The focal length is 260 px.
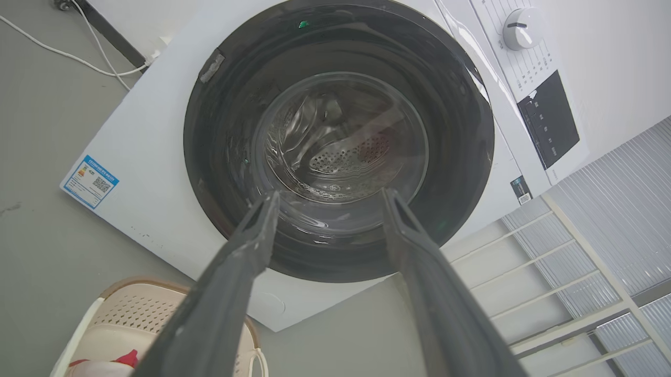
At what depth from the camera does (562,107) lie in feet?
1.400

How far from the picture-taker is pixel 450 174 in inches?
16.96

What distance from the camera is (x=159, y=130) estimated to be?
1.415 ft

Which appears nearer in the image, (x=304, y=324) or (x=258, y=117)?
(x=258, y=117)

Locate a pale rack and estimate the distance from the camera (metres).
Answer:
[593,253], 1.340 metres

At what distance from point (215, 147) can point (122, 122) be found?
0.173 meters

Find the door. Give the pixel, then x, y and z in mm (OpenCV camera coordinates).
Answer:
(337, 141), at (7, -74, 486)

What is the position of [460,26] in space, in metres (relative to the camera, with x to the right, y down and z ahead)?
(0.181, -0.221, 0.362)

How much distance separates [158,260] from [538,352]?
1945 mm

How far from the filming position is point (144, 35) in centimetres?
87.5

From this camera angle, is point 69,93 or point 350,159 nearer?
point 350,159

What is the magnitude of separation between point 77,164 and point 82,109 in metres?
0.295

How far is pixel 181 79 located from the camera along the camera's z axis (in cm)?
38.9

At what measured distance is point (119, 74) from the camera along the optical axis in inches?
31.79

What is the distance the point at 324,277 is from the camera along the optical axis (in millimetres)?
519

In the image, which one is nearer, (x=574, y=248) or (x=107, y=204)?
(x=107, y=204)

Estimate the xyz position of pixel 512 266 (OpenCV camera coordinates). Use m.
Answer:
(1.088, 0.523, 1.542)

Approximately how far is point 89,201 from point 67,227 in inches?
2.38

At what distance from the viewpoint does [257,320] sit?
67.6 centimetres
